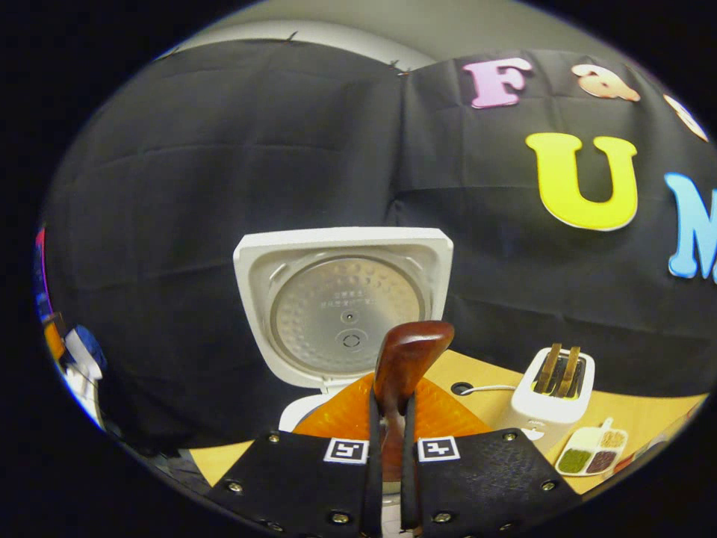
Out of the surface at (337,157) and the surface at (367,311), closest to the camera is the surface at (367,311).
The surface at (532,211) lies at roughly 54.3 centimeters from the camera.
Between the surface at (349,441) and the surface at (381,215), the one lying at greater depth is the surface at (381,215).
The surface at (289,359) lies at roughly 29.5 centimeters from the camera.
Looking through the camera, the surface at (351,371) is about 32.6 centimeters away.
